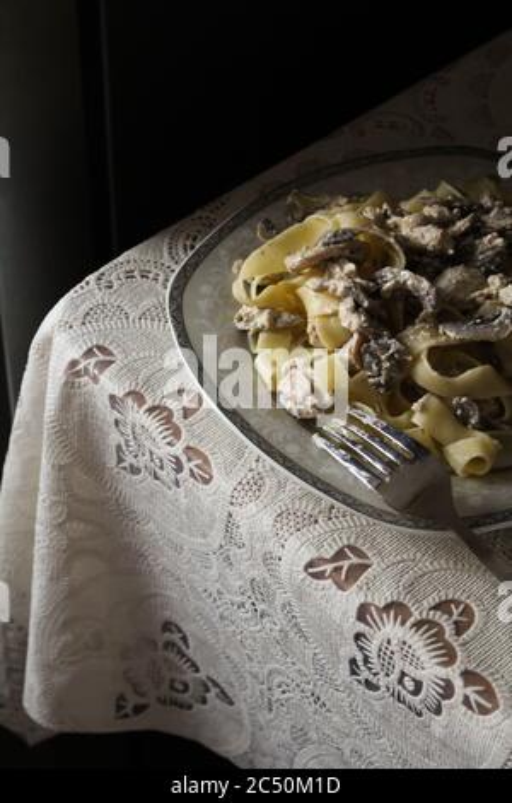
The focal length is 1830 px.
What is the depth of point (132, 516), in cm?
86.1
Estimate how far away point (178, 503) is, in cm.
82.1
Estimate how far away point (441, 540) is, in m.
0.755
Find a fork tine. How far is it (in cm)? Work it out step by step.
Pixel: (391, 434)
Endpoints: (349, 409), (424, 455)
Apparent size = √((424 − 349)² + (455 − 409)²) = 88 px
True size ≈ 3.6 cm
Distance from the camera = focal length × true size / apparent size = 1830 × 3.6 / 88 = 74.9 cm
